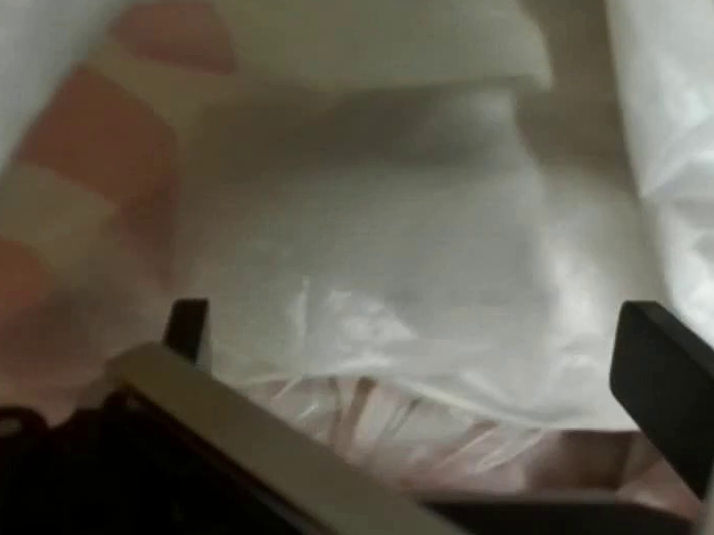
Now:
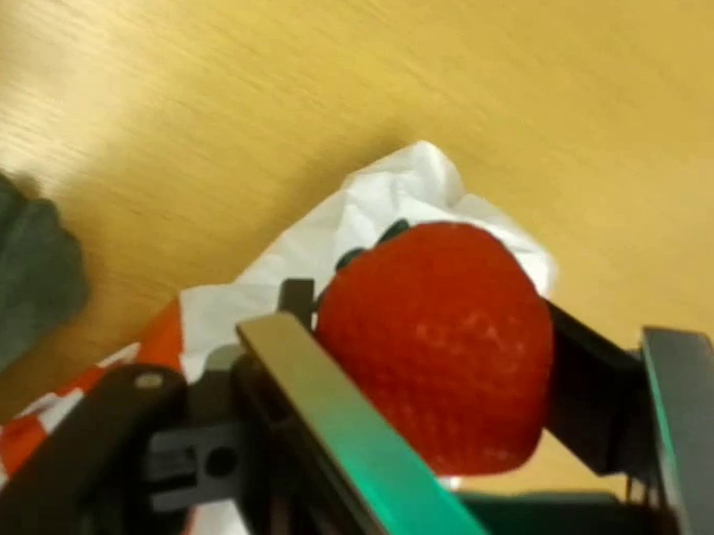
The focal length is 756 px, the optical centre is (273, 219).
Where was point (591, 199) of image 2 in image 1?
out of view
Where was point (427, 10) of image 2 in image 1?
out of view
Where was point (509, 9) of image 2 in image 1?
out of view
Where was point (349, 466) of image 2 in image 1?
on the gripper
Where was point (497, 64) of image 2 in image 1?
out of view
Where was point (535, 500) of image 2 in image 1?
on the gripper
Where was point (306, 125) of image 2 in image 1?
out of view
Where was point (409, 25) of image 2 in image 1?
out of view
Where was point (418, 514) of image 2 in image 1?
on the gripper
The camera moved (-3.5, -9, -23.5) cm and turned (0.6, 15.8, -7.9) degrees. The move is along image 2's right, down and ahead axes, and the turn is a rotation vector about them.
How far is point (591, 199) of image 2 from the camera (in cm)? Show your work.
Same point in image 1: out of view, so can't triangulate
Estimated depth ≈ 52.1 cm
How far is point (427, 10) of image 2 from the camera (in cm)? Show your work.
Same point in image 1: out of view, so can't triangulate
Estimated depth ≈ 41.8 cm
